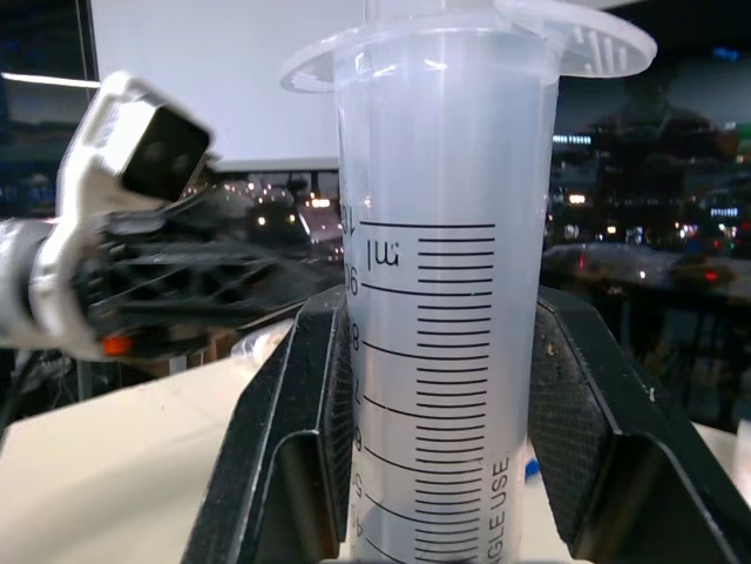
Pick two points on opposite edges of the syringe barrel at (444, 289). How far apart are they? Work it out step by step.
Actual size ≈ 3.0 cm
Endpoints: (349, 289), (536, 289)
Apparent size = 536 − 349 = 187 px
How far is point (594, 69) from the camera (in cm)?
7.4
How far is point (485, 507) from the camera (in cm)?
8.0
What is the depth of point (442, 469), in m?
0.077
